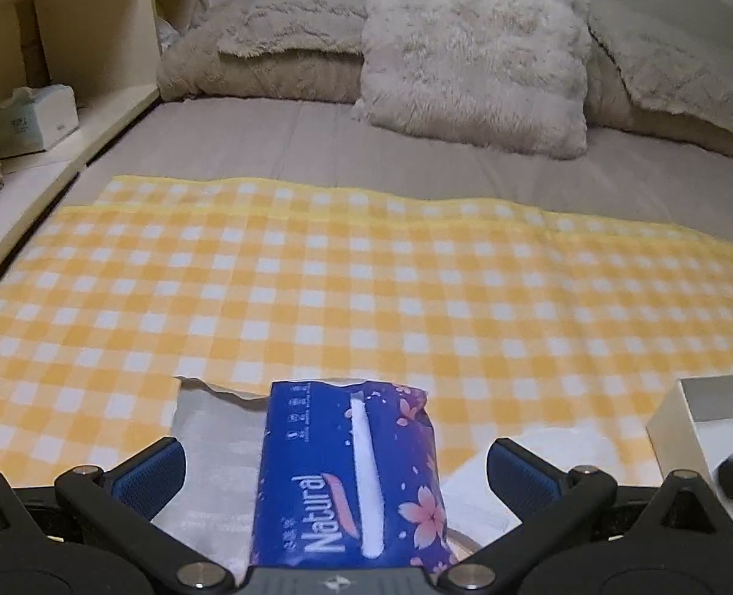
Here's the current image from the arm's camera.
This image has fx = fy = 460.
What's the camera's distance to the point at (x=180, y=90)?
69.0cm
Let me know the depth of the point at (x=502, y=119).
59.0cm
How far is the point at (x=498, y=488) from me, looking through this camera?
12.7cm
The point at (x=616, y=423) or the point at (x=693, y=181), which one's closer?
the point at (x=616, y=423)
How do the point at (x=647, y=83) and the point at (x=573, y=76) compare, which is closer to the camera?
the point at (x=573, y=76)
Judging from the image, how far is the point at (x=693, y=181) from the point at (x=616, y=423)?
60.5cm
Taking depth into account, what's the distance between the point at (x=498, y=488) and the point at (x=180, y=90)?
78.7cm
